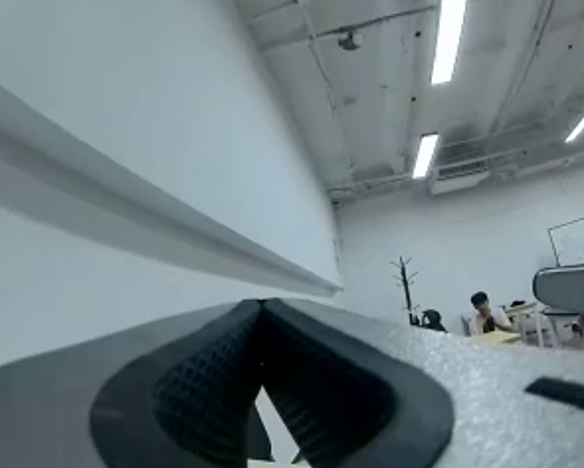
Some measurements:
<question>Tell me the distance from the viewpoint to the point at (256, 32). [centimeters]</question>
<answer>191 cm.</answer>
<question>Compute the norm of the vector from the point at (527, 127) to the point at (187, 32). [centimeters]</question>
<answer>581 cm.</answer>
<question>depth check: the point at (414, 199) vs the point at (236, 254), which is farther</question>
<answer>The point at (414, 199).</answer>
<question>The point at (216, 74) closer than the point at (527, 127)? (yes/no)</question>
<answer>Yes.</answer>
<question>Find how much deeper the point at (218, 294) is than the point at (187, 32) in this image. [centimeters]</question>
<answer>42 cm.</answer>
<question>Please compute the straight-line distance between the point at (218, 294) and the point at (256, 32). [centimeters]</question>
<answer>187 cm.</answer>
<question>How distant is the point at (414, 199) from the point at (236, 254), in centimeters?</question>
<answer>483 cm.</answer>
